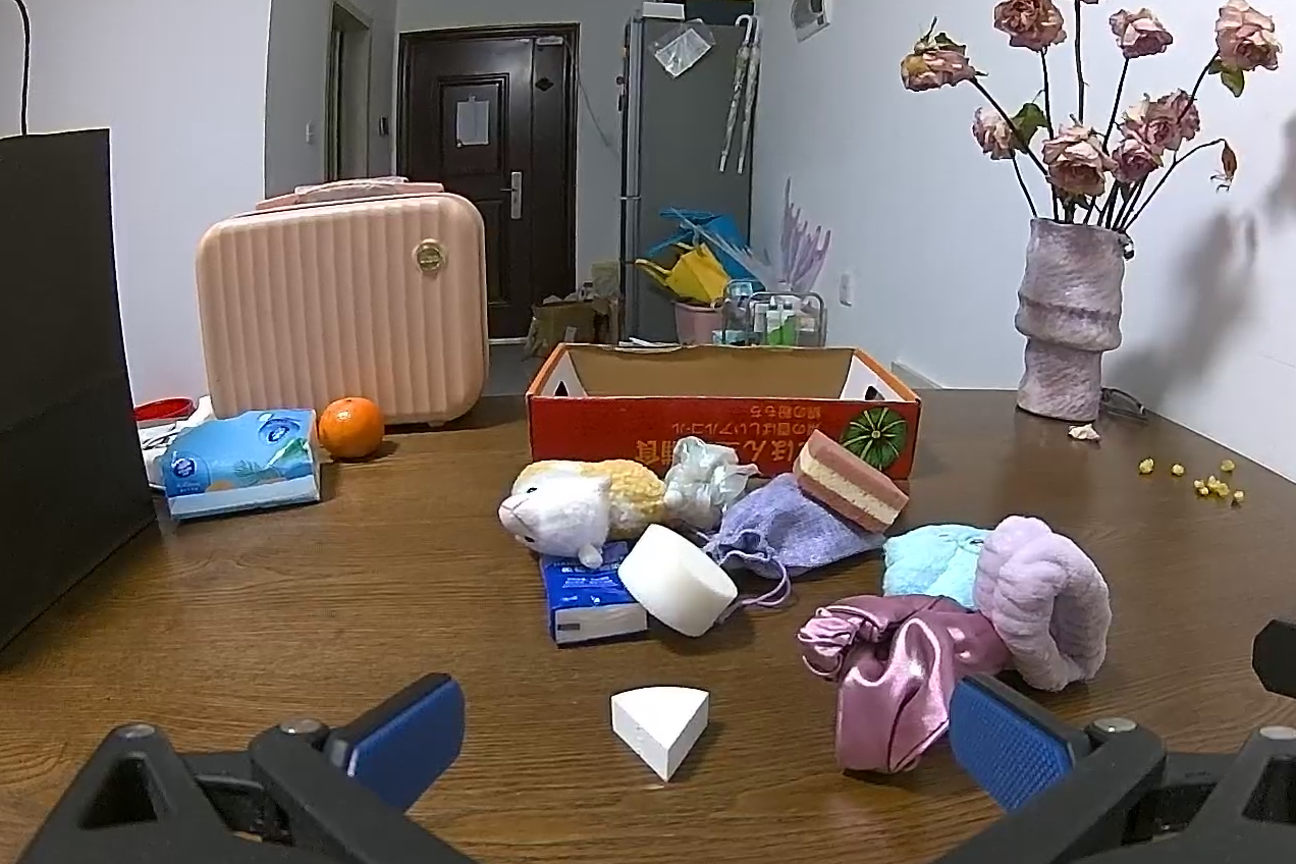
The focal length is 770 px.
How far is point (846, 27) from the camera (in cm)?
194.8
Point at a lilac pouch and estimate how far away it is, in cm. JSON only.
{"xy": [777, 535], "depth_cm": 48.2}
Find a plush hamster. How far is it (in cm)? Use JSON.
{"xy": [562, 507], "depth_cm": 41.8}
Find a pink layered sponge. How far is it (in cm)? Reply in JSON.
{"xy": [834, 476], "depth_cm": 48.9}
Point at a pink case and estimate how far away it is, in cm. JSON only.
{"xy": [354, 287], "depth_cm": 66.7}
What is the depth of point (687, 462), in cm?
53.2
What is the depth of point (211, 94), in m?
2.137
